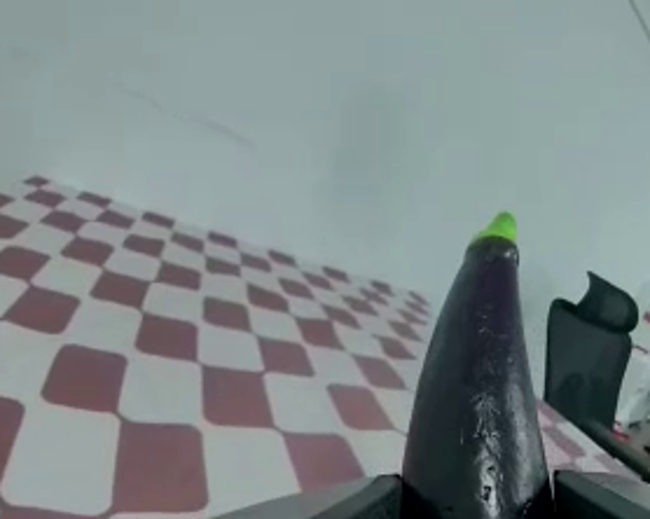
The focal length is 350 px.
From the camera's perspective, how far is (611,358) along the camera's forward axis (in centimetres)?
90.7

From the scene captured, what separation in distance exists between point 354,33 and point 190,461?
0.780 metres

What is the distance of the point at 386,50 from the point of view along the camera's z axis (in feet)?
2.421

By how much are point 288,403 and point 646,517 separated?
14.14 inches

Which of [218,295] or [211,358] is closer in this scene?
[211,358]

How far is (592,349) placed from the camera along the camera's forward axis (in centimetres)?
89.8

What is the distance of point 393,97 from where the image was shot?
78.4 cm

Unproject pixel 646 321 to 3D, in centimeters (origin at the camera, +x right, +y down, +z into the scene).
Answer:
(160.2, 30.2, 126.8)

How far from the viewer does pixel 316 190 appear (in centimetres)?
84.0

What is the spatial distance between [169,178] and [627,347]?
57.65 inches

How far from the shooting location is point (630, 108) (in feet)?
2.909

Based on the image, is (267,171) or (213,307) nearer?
(213,307)

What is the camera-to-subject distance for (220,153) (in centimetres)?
75.7

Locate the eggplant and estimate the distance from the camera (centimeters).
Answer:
(480,412), 9.2 centimeters

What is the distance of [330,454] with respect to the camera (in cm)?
31.5

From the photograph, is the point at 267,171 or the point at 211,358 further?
the point at 267,171

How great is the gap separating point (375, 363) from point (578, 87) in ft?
3.320

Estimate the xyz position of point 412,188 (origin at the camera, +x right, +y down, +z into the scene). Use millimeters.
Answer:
(213, -185, 887)
